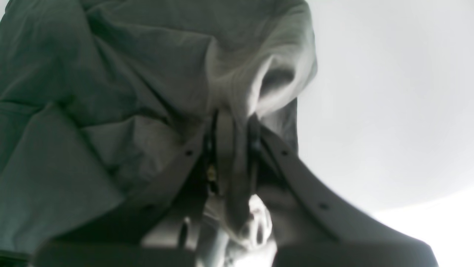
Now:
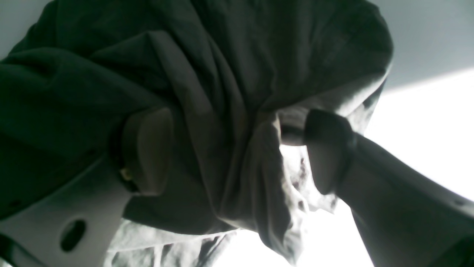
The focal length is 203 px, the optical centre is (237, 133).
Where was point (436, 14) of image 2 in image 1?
[436, 132]
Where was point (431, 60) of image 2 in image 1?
[429, 182]
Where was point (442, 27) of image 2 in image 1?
[442, 147]
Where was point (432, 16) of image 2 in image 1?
[432, 134]
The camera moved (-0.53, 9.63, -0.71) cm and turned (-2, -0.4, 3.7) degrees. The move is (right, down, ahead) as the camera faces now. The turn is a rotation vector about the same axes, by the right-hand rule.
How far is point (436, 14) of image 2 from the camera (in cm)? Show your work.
Match in image 1: (436, 132)
Lens distortion: small
Without the rotation = (436, 132) rotated by (2, 0.4, -3.7) degrees = (438, 112)
Shift in y = 112 - 14 = 98 px
Pixels from centre = 112 - 133 = -21 px
Depth = (focal length · move down - pixels from centre · move ahead) / shift = (203 · 9.63 - (-21) · (-0.71)) / 98 = (1954.89 - 14.91) / 98 = 1939.98 / 98 = 19.8 cm
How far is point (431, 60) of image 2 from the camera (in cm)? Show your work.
Match in image 1: (429, 182)
Lens distortion: small
Without the rotation = (429, 182) rotated by (2, 0.4, -3.7) degrees = (433, 162)
Shift in y = 162 - 60 = 102 px
Pixels from centre = 162 - 133 = 29 px
Depth = (focal length · move down - pixels from centre · move ahead) / shift = (203 · 9.63 - 29 · (-0.71)) / 102 = (1954.89 - (-20.59)) / 102 = 1975.48 / 102 = 19.4 cm
